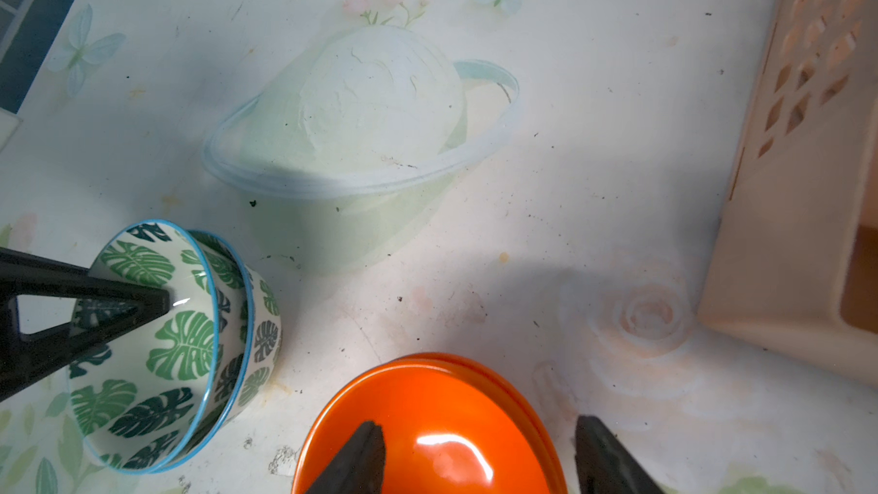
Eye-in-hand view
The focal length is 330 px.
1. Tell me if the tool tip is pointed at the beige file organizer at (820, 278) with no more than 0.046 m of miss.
No.
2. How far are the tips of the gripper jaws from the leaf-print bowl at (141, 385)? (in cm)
The fingertips are 22.9 cm from the leaf-print bowl at (141, 385).
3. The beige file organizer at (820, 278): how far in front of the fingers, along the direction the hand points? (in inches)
0.8 in more.
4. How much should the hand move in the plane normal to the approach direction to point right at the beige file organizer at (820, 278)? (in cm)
In gripper coordinates, pointing the fingers straight at the beige file organizer at (820, 278) calls for a shift of 10.3 cm right and 3.6 cm up.
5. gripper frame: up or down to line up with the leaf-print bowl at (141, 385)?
In gripper coordinates, pointing straight at the leaf-print bowl at (141, 385) requires the gripper to move down.
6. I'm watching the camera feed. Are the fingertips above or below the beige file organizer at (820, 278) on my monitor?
The fingertips appear below the beige file organizer at (820, 278) in the picture.
